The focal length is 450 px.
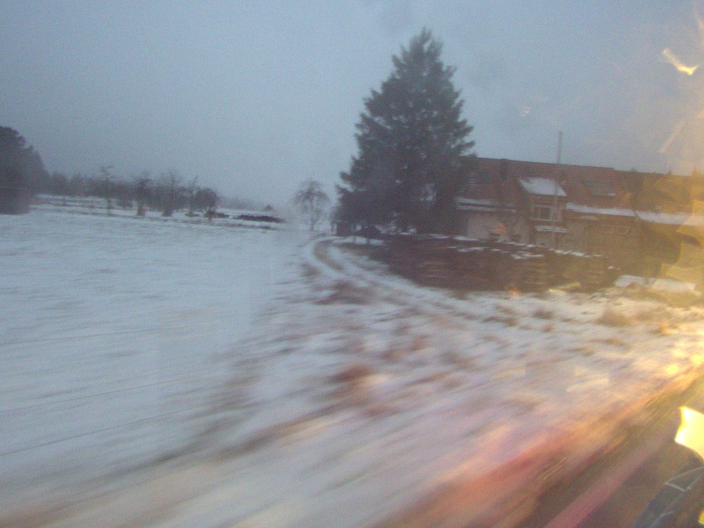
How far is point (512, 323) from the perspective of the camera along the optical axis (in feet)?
35.9

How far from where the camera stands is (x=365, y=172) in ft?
119

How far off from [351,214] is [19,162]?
170 ft

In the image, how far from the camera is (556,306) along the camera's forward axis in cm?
1481

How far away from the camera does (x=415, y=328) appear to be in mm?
9466

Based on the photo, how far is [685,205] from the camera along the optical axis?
4055cm

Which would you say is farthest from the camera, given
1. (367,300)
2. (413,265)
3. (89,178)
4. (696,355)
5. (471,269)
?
(89,178)

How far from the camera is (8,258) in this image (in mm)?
13930

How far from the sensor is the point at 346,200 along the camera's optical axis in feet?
122

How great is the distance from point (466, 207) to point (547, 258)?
17.0 meters

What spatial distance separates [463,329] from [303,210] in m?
52.4

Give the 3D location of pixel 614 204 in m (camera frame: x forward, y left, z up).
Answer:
(39.65, -21.74, 4.76)

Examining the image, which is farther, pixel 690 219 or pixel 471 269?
pixel 690 219

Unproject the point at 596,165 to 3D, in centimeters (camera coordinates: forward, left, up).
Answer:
(4263, -2183, 851)

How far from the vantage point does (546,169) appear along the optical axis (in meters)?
41.8

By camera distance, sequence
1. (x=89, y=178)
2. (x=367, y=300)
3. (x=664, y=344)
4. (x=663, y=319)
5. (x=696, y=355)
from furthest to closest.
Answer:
(x=89, y=178) > (x=663, y=319) > (x=367, y=300) > (x=664, y=344) > (x=696, y=355)

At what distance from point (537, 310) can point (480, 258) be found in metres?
4.66

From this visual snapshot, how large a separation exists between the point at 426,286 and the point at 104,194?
57.2 metres

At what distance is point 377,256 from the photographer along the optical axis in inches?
1025

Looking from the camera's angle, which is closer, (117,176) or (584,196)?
(584,196)

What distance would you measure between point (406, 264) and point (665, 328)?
1107 cm

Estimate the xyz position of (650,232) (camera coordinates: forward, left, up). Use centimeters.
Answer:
(3891, -2412, 243)

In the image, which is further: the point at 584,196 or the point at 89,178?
the point at 89,178
